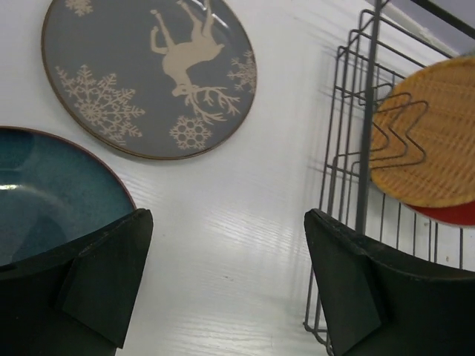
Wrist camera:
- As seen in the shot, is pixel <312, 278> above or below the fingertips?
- Below.
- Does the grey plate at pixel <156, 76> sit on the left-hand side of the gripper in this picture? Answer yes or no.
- Yes.
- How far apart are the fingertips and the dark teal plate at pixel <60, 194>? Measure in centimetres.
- 18cm.
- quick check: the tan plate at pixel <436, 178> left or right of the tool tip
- Right.
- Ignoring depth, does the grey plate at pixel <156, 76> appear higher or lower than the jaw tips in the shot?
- Higher.
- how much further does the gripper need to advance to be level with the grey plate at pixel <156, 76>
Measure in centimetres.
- 20cm.
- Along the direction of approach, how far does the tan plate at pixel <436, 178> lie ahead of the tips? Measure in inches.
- 5in.
